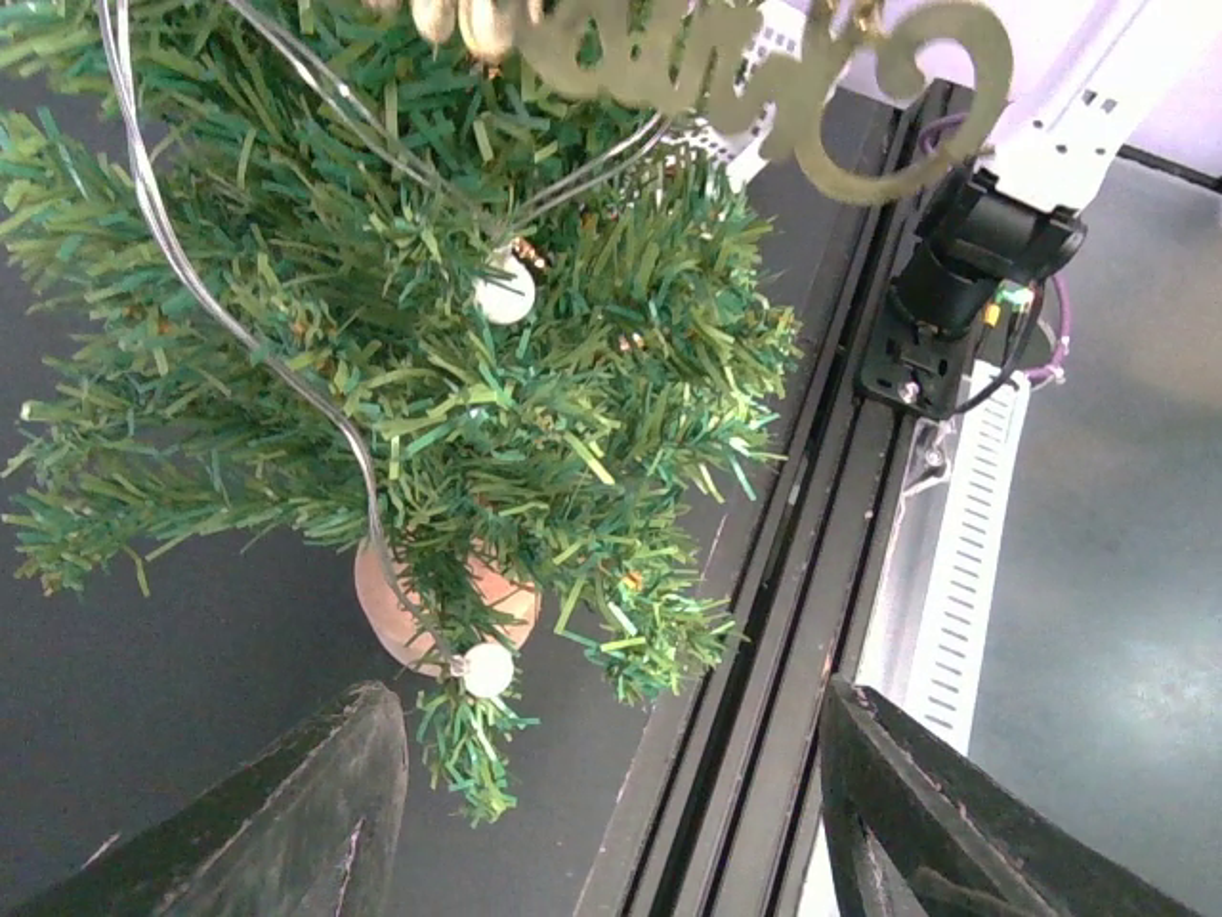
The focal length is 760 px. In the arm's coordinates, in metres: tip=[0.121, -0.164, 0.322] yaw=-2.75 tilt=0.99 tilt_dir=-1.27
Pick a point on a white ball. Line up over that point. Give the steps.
White ball: pixel (489, 663)
Spot straight below the gripper: (536, 860)
Offset right in the picture ≈ -0.023 m
Offset up in the picture ≈ 0.041 m
Picture right, in the arm's axes = (cos(yaw), sin(yaw)) = (cos(-2.75), sin(-2.75)) = (-0.924, -0.382)
Picture up, in the arm's axes = (-sin(yaw), cos(yaw)) = (0.382, -0.924)
Move = offset right · picture right + offset up · picture up = -0.023 · (-0.924, -0.382) + 0.041 · (0.382, -0.924) = (0.037, -0.029) m
New position = tip + move = (0.121, -0.164) + (0.037, -0.029) = (0.158, -0.193) m
Length of the move = √(0.037² + (-0.029)²) = 0.047 m
Lined up to begin with (within 0.02 m)? 0.047 ≥ 0.02, so no
